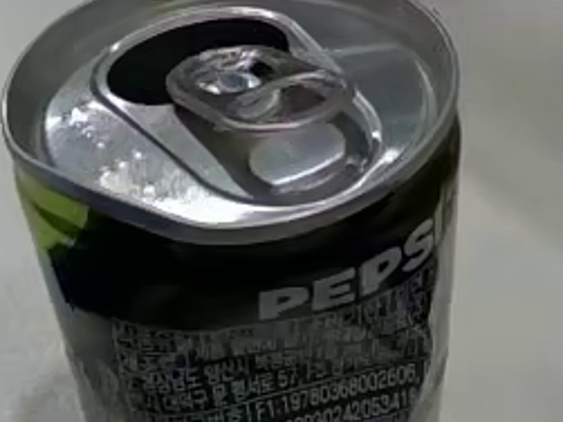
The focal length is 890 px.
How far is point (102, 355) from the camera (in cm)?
9.8
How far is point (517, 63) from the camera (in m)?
0.278
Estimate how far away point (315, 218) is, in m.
0.084
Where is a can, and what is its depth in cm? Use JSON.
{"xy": [243, 245], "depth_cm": 8.4}
